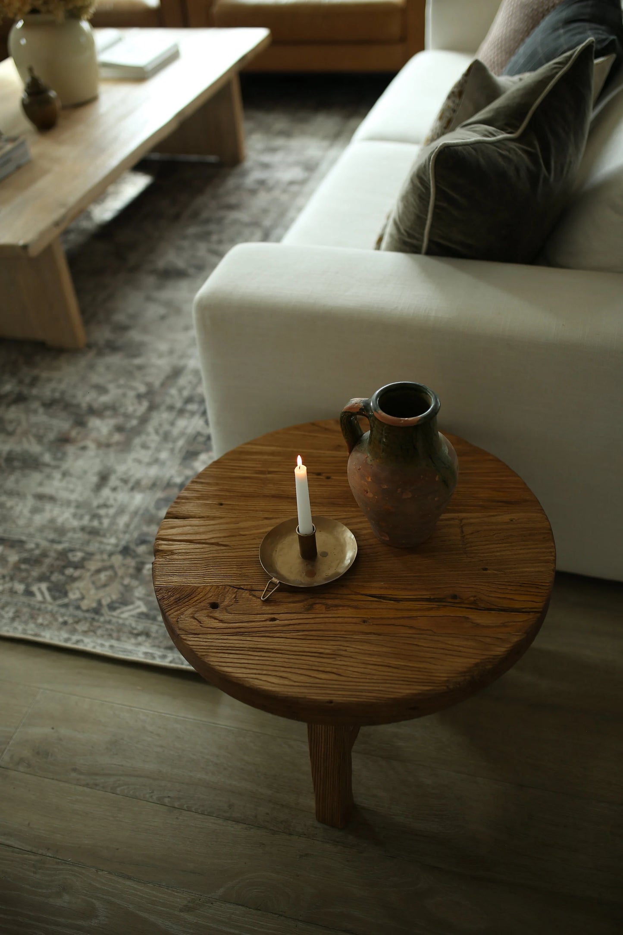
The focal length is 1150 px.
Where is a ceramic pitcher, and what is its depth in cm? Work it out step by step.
Location: (400, 463)
Edge pixels: (389, 384), (411, 547)
Apparent size = sqrt((411 - 389)^2 + (547 - 384)^2) = 164 px
Real size ≈ 23.1 cm
Distance = focal length * real size / apparent size = 1150 * 23.1 / 164 = 162.0 cm
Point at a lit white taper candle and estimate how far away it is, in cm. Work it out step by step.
Location: (303, 498)
Edge pixels: (299, 454), (306, 535)
Apparent size = sqrt((306 - 299)^2 + (535 - 454)^2) = 81 px
Real size ≈ 11.1 cm
Distance = focal length * real size / apparent size = 1150 * 11.1 / 81 = 157.6 cm
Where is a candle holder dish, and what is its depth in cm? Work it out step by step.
Location: (298, 545)
Edge pixels: (261, 566), (356, 541)
Apparent size = sqrt((356 - 261)^2 + (566 - 541)^2) = 98 px
Real size ≈ 14.2 cm
Distance = focal length * real size / apparent size = 1150 * 14.2 / 98 = 166.6 cm
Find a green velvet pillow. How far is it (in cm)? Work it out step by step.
Location: (501, 170)
Edge pixels: (418, 252), (592, 41)
Apparent size = sqrt((592 - 418)^2 + (252 - 41)^2) = 273 px
Real size ≈ 44.8 cm
Distance = focal length * real size / apparent size = 1150 * 44.8 / 273 = 188.7 cm
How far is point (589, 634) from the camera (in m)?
2.061
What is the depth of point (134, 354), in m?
2.880
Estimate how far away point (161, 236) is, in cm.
342.4
